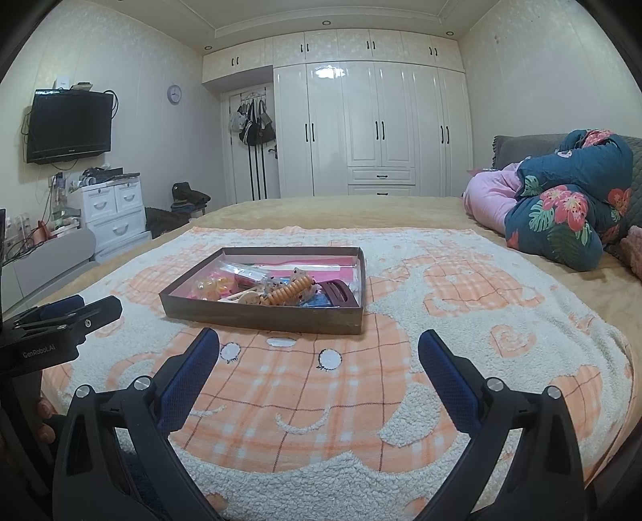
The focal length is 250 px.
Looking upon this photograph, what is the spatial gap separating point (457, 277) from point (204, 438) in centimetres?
44.9

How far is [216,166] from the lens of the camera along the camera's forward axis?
10.161 feet

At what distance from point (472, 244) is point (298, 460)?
0.66m

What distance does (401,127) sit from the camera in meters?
2.40

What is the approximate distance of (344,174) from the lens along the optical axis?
8.800 ft

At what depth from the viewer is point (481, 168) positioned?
7.387 feet

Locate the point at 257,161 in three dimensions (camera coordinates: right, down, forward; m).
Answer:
(-0.862, -1.454, 3.212)

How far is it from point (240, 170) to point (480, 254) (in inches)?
136.24

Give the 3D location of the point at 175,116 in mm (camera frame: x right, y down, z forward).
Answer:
(-1591, -1650, 2040)

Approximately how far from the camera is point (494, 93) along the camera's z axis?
1575mm

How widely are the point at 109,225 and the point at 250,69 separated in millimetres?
2486

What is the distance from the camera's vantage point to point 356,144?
2538 millimetres

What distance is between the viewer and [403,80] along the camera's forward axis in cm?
216.3

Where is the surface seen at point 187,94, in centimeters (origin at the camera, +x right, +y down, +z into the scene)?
(-157.5, -204.0, 213.6)

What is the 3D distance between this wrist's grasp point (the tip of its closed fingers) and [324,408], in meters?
0.10

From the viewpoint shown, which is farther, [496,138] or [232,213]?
[496,138]

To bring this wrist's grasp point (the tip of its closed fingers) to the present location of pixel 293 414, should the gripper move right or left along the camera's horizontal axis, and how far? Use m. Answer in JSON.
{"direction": "left", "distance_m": 0.022}

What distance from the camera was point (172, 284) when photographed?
358mm

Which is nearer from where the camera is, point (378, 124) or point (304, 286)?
point (304, 286)

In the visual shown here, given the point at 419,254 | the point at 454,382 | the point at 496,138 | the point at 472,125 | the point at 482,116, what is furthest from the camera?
the point at 472,125

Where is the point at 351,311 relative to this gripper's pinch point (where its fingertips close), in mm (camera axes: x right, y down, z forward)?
(37, 20, 152)

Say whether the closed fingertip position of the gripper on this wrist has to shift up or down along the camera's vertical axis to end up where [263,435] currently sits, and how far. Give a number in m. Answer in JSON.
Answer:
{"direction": "down", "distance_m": 0.099}

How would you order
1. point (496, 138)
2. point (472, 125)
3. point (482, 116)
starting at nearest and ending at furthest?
point (496, 138), point (482, 116), point (472, 125)

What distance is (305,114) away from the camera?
96.99 inches

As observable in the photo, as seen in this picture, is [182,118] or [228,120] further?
[228,120]

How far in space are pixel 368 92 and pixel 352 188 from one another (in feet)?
3.92

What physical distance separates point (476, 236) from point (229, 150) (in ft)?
11.47
